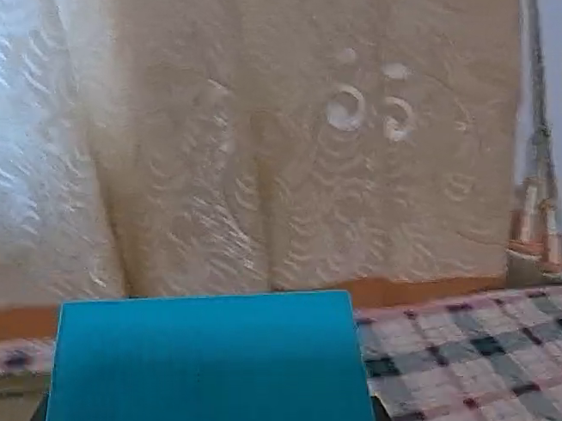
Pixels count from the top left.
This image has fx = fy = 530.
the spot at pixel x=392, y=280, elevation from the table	0.9 in
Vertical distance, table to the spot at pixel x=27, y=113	6.7 in
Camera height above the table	7.6 in
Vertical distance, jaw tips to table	4.3 in
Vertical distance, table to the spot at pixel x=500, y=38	8.1 in
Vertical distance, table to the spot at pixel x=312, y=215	3.2 in
